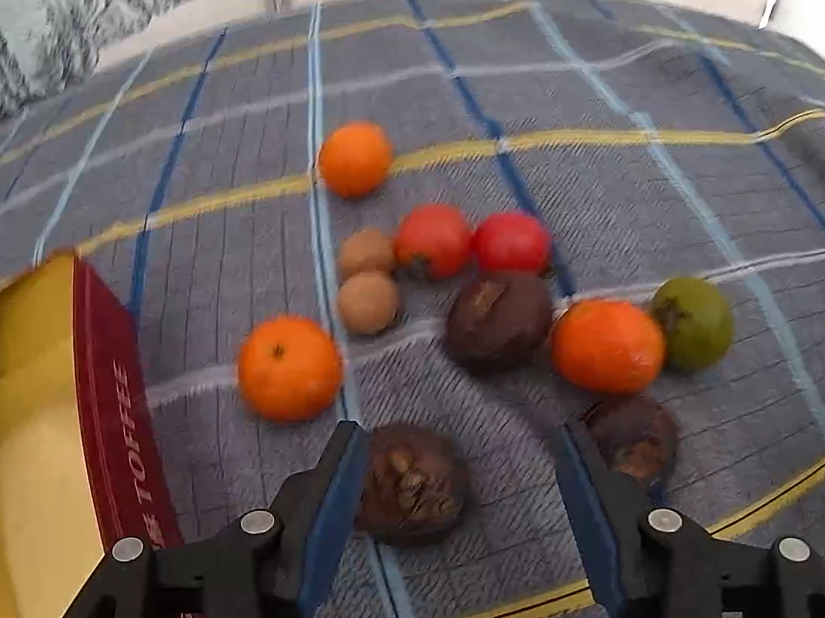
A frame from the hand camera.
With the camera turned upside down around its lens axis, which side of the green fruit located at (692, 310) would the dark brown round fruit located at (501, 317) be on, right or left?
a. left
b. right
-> b
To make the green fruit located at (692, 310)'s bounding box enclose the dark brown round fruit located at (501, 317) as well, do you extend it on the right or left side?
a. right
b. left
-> b
